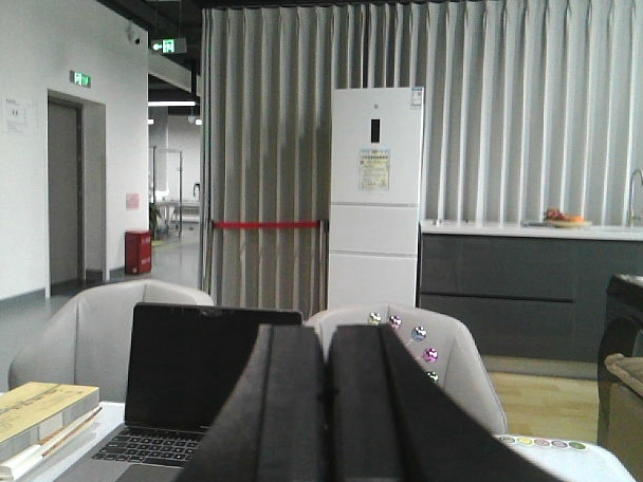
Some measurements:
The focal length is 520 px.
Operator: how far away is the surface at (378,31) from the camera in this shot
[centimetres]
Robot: 395.4
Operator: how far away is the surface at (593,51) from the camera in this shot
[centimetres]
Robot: 363.4
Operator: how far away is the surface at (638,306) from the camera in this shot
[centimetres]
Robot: 192.5
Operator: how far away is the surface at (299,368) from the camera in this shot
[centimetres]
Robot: 9.8
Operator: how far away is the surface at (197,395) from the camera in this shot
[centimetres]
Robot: 89.0
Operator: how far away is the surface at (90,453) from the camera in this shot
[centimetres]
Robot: 80.0
